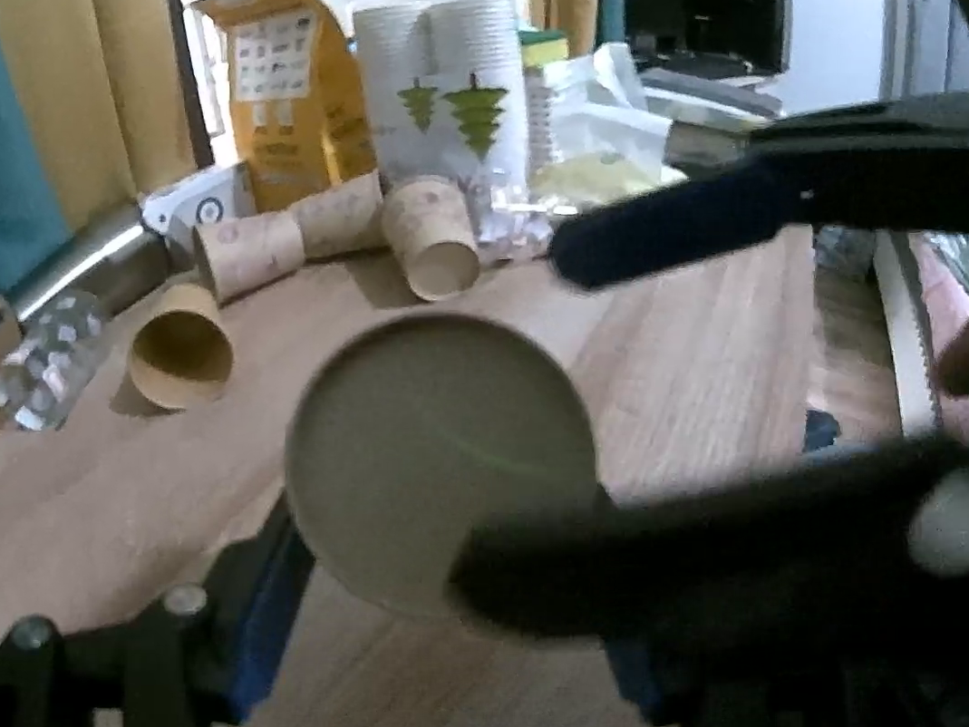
In standard pixel coordinates, does the tan paper cup near (x=246, y=255) have a larger x-coordinate than the brown paper cup near (x=427, y=218)? Answer: no
If the gripper drifted off the brown paper cup near (x=427, y=218) and ended up over the tan paper cup near (x=246, y=255), which way did it drift, right or left? Answer: left
